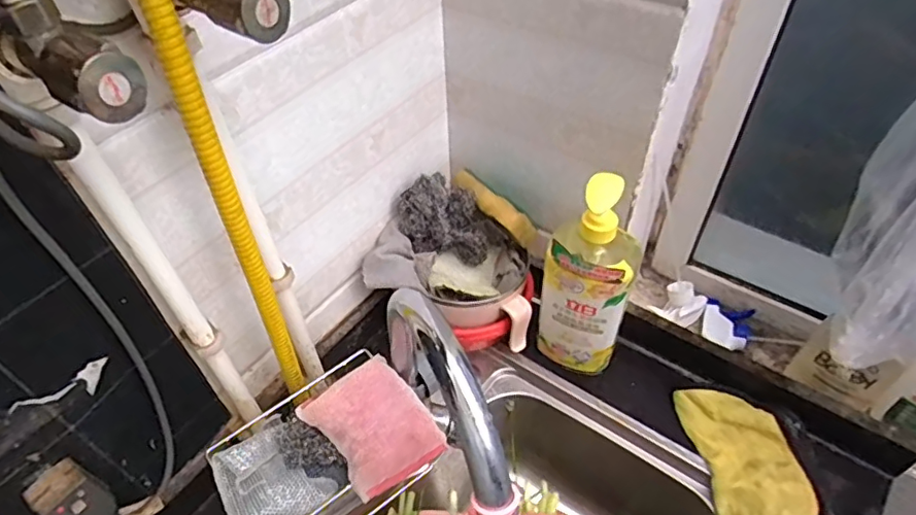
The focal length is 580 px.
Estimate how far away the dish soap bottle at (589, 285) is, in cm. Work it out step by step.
Endpoints: (618, 175), (560, 365)
Real size ≈ 22.3 cm
Apparent size = √((618 − 560)² + (365 − 175)²) = 199 px
Distance = focal length × real size / apparent size = 580 × 22.3 / 199 = 65.0 cm
